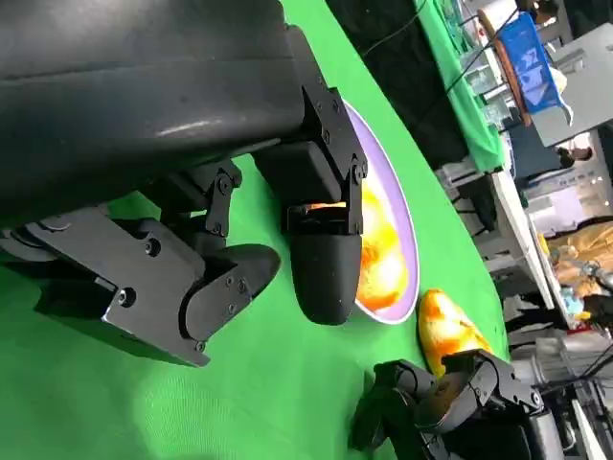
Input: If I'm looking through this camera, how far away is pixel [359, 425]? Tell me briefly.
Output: 23.0cm from the camera.
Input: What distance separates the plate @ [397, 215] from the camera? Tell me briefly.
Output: Somewhere near 38.1cm.
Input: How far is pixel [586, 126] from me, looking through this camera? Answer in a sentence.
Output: The depth is 116.3cm.
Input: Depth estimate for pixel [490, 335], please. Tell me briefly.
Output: Maybe 60.6cm.
